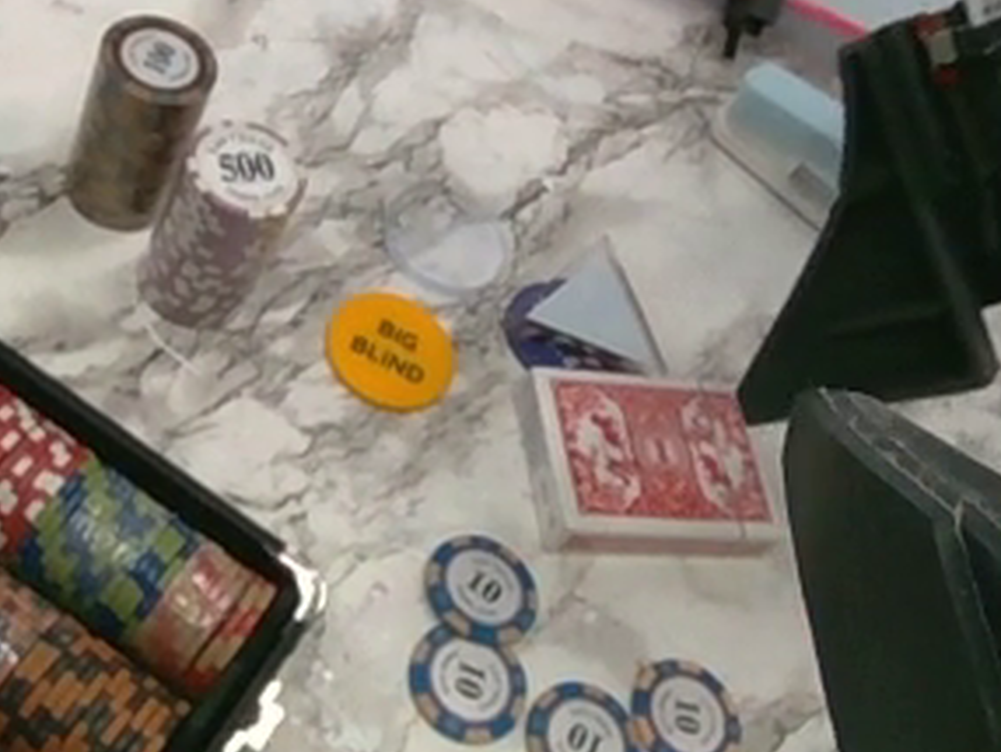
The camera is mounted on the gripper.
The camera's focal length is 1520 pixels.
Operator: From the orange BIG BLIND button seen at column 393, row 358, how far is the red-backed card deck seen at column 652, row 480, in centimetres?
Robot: 10.3 centimetres
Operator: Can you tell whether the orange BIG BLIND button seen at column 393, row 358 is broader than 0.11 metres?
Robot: No
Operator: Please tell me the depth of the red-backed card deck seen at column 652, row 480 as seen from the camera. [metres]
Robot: 0.542 metres
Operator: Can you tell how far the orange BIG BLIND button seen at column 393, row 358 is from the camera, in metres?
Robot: 0.549 metres
